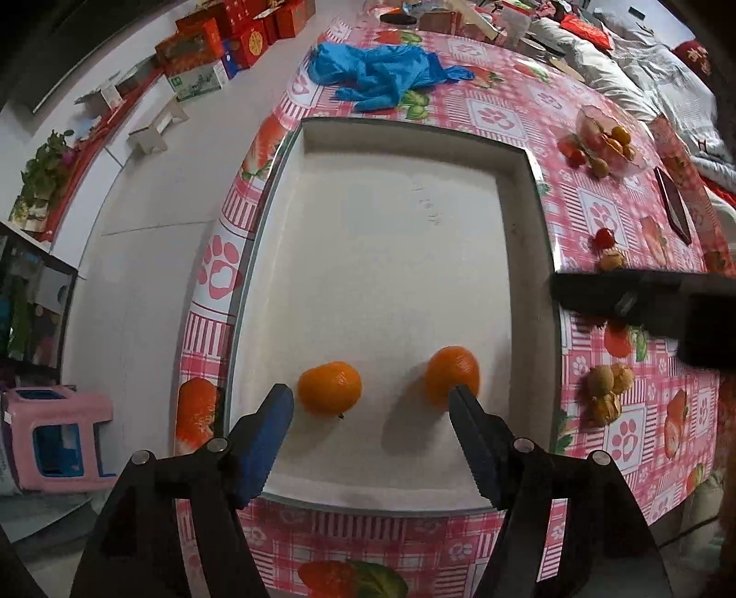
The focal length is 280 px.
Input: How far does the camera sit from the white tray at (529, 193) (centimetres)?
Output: Approx. 20.4 cm
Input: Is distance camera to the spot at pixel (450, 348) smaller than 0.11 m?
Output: No
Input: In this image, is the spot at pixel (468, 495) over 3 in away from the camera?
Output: Yes
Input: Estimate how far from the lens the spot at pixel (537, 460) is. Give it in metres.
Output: Approx. 0.064 m
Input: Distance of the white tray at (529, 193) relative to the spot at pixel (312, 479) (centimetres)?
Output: Approx. 28.4 cm
